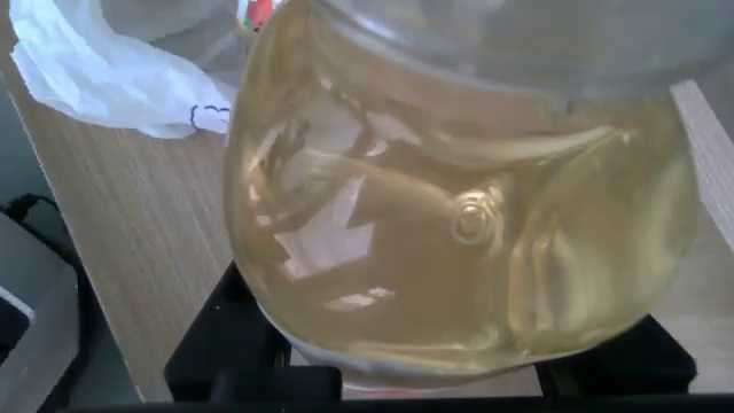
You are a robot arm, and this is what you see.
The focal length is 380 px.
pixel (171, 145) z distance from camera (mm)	316
